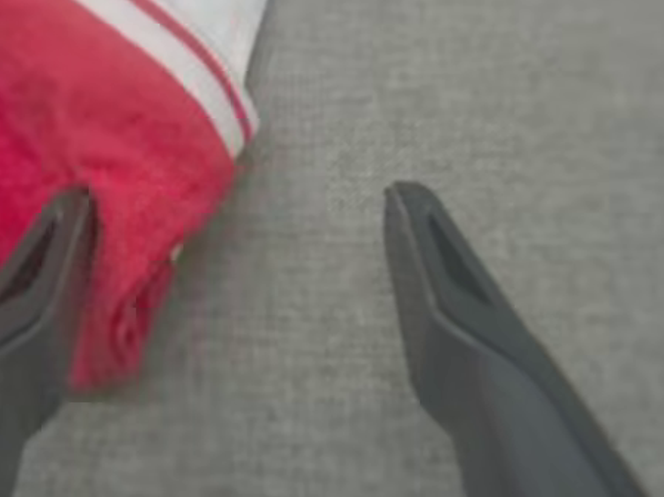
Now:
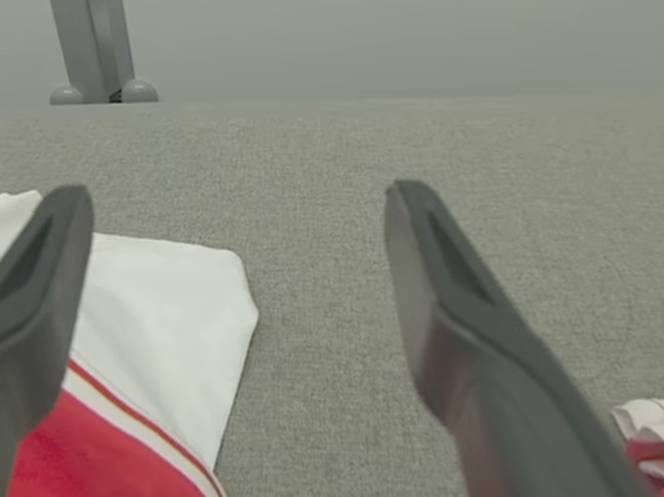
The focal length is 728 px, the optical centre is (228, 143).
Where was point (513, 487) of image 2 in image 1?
on the gripper
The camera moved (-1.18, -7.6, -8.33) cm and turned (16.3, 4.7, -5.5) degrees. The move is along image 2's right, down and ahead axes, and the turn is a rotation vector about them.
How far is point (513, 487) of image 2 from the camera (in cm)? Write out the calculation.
Match in image 1: it moves with the camera, so can't triangulate
Depth by eye ≈ 6.5 cm
